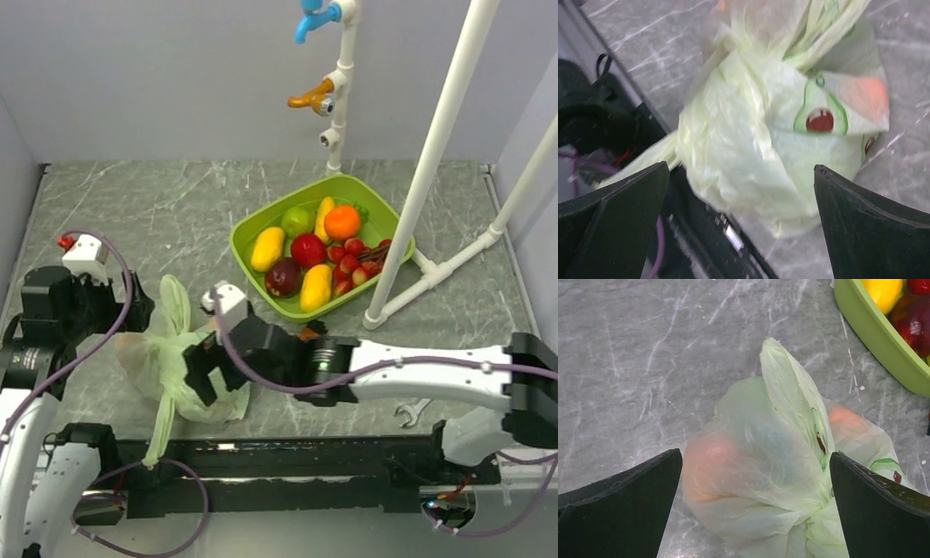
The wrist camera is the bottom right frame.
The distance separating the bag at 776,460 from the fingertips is 73 millimetres.
